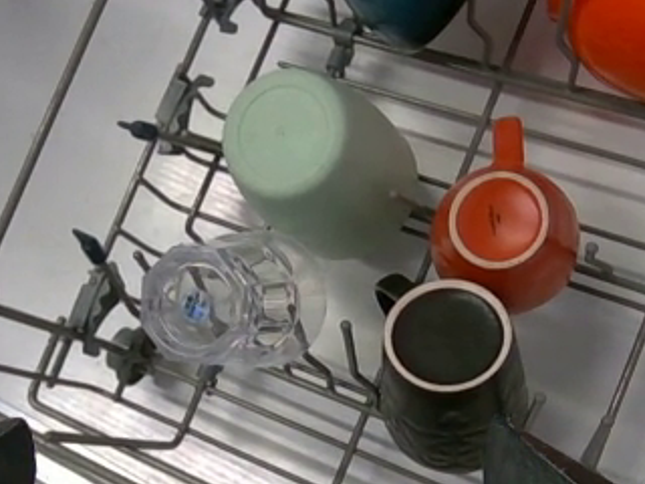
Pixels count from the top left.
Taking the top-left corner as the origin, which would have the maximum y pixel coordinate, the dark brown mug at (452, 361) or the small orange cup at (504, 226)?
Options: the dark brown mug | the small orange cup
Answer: the dark brown mug
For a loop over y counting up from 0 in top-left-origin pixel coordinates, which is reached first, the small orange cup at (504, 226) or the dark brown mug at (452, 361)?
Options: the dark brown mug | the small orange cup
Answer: the small orange cup
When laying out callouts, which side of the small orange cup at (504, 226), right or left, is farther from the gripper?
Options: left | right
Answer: right
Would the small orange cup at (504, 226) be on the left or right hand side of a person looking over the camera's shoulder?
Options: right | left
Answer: right
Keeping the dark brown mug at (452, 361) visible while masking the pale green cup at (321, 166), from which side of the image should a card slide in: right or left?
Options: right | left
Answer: left
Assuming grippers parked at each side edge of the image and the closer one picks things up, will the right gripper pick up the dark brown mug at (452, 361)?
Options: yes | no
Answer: yes
